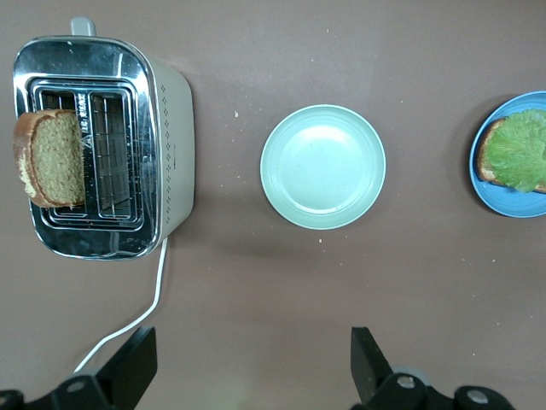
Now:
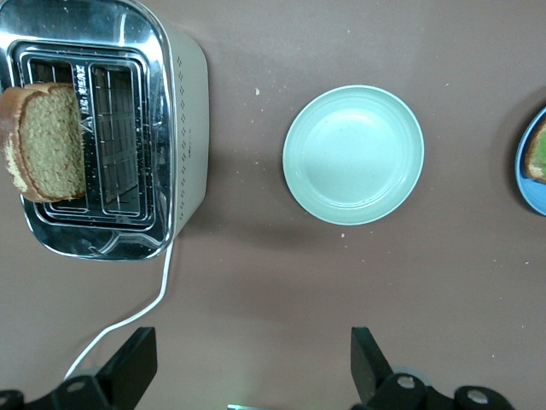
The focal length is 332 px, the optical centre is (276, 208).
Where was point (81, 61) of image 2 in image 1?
[82, 90]
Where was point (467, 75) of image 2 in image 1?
[419, 93]
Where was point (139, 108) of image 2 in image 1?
[129, 126]
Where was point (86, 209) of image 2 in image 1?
[85, 214]
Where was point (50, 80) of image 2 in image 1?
[57, 107]
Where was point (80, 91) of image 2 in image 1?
[81, 114]
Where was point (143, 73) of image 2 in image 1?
[132, 98]
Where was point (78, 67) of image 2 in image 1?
[80, 95]
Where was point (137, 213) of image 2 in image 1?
[128, 216]
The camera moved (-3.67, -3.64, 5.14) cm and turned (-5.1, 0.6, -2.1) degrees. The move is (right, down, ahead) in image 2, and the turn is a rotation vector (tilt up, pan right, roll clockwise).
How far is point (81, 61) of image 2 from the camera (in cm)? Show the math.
Same point in image 1: (82, 90)
Lens distortion: small
With the camera's turn undone = (82, 90) rotated by (5.1, -0.6, 2.1) degrees = (75, 47)
Parallax in y = 47 − 61 = -14 px
Pixels from centre = 47 − 208 = -161 px
Depth = (focal length × move down − pixels from centre × move ahead) / parallax = (332 × (-3.64) − (-161) × 5.14) / (-14) = (-1208.48 − (-827.54)) / (-14) = -380.94 / (-14) = 27.2 cm
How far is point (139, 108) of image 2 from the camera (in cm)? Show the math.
Same point in image 1: (129, 126)
Lens distortion: small
With the camera's turn undone = (129, 126) rotated by (5.1, -0.6, 2.1) degrees = (124, 88)
Parallax in y = 88 − 108 = -20 px
Pixels from centre = 88 − 208 = -120 px
Depth = (focal length × move down − pixels from centre × move ahead) / parallax = (332 × (-3.64) − (-120) × 5.14) / (-20) = (-1208.48 − (-616.8)) / (-20) = -591.68 / (-20) = 29.6 cm
